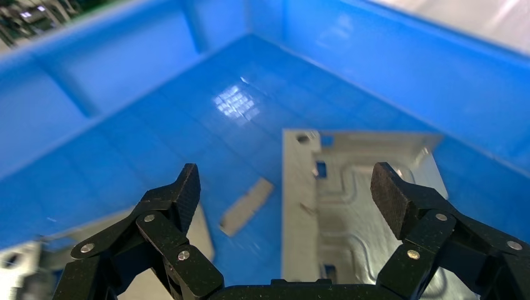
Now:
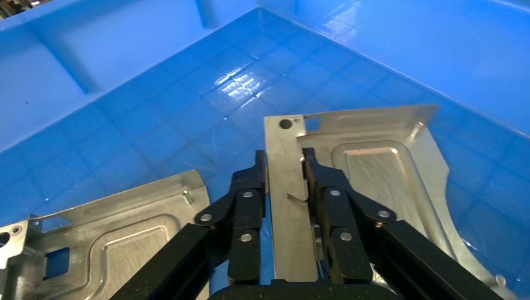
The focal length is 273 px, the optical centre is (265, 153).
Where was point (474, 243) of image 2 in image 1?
hidden
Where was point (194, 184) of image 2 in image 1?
moved
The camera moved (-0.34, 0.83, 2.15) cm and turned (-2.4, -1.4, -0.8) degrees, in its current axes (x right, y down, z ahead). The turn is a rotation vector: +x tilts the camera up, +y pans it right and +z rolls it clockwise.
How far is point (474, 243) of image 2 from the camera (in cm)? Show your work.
Same point in image 1: hidden, so can't triangulate
Estimated depth ≈ 22.0 cm
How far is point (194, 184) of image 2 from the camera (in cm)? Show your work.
Same point in image 1: it moved, so can't triangulate
Estimated depth ≈ 25.0 cm
